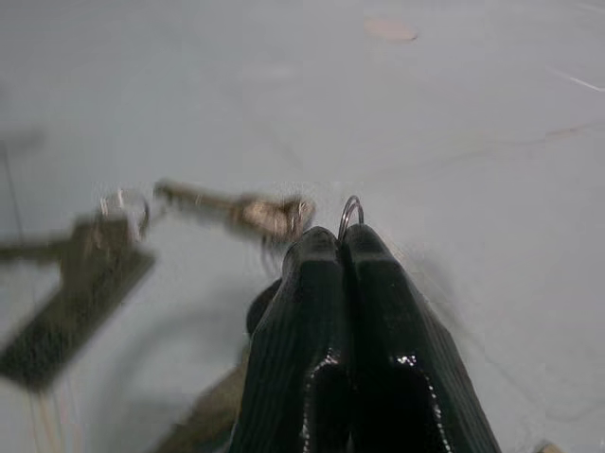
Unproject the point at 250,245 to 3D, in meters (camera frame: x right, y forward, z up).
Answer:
(-0.019, 0.142, -0.007)

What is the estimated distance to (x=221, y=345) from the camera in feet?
0.37

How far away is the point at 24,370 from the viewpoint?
0.10 m

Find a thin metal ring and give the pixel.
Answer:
(349, 212)

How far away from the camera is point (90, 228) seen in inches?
5.44

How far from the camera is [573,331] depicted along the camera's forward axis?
0.12 meters

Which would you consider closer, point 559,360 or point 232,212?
point 559,360

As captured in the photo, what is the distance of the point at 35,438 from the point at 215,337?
0.05 metres

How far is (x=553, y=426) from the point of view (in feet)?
0.34

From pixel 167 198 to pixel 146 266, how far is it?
3.2cm

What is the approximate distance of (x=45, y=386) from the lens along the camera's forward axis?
10.1 cm

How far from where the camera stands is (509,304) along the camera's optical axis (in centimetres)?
12.9

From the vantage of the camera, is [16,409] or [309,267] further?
[16,409]

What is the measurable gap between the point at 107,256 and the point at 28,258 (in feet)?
0.08

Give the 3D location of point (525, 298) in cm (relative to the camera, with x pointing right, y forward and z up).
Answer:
(7.6, 13.1, -2.4)

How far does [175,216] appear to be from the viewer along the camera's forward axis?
147 millimetres

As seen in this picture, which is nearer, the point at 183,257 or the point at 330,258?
the point at 330,258

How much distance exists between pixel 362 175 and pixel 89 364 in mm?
124
